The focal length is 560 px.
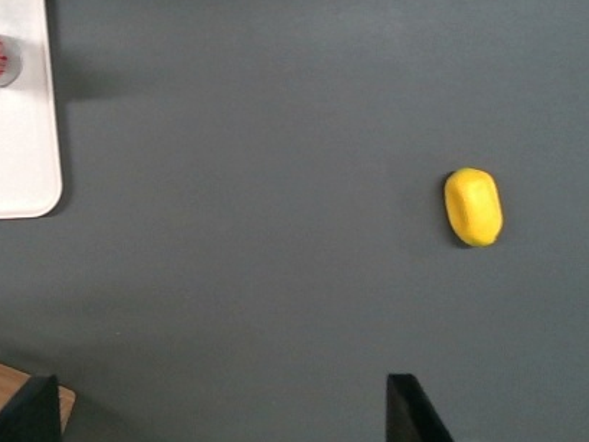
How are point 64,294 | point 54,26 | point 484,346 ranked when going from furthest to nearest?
1. point 484,346
2. point 64,294
3. point 54,26

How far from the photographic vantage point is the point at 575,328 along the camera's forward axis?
2.128 ft

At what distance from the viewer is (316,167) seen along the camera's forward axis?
0.588 metres

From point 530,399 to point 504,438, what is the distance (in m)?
0.055

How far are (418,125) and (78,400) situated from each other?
1.584ft

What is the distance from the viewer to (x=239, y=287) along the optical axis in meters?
0.607

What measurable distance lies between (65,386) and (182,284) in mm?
180

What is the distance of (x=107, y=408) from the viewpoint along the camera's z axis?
623mm

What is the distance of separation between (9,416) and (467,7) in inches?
22.63

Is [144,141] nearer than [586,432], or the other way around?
[144,141]

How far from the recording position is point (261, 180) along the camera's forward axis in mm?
586

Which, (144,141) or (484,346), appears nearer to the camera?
(144,141)

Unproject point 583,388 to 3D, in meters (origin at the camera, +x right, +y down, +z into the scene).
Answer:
(0.328, 0.190, 0.664)

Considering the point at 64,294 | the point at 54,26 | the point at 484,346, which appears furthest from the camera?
the point at 484,346

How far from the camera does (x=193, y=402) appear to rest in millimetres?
629

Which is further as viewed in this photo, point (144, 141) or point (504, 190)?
point (504, 190)

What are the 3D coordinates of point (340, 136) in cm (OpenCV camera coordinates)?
(4.7, -9.0, 58.4)

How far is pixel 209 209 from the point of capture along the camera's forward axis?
588 mm

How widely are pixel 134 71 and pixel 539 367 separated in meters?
0.553

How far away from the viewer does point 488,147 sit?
59.9cm

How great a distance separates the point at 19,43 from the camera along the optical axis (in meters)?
0.539

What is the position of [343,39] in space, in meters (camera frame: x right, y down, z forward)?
(0.050, -0.186, 0.565)

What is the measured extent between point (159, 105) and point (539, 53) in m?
0.398
